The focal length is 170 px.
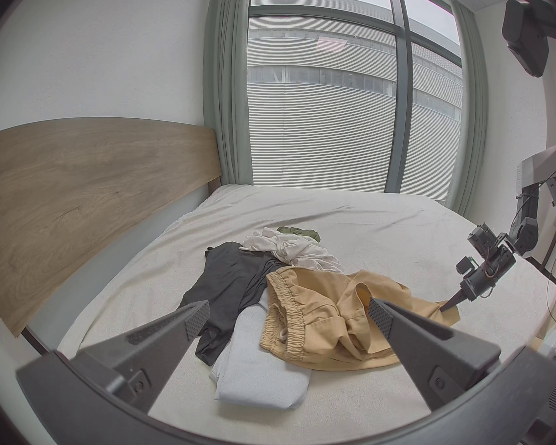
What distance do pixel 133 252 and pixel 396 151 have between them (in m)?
1.982

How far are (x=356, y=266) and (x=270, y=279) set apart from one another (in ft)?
1.034

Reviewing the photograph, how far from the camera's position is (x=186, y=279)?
0.442 metres

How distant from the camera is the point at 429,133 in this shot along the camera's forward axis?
1.145 meters

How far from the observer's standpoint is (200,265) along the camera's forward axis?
1.639ft

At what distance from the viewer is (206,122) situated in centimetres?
119.4

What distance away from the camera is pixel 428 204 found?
1.108 metres

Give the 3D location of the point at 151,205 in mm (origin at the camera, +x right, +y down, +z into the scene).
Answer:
(-526, -69, 609)

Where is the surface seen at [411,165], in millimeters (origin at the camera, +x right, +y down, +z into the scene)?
(1280, -543, 1307)

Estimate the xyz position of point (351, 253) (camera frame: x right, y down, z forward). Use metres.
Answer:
(0.263, 0.114, 0.576)

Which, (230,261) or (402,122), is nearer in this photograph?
(230,261)

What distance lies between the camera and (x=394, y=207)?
1014mm

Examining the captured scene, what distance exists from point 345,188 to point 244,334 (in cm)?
151.8

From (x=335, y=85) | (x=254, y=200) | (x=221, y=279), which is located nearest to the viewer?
(x=221, y=279)

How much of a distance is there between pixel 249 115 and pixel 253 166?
0.459 m

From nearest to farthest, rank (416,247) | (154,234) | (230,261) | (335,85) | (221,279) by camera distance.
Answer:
(221,279), (230,261), (416,247), (154,234), (335,85)

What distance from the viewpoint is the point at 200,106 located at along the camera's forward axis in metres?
1.090

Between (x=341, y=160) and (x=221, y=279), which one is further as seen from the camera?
(x=341, y=160)

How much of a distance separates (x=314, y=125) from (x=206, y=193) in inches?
42.31

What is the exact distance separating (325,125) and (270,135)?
1.600 ft

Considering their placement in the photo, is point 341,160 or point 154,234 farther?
point 341,160

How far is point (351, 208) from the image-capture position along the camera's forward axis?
0.965 m

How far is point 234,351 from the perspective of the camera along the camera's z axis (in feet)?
0.834
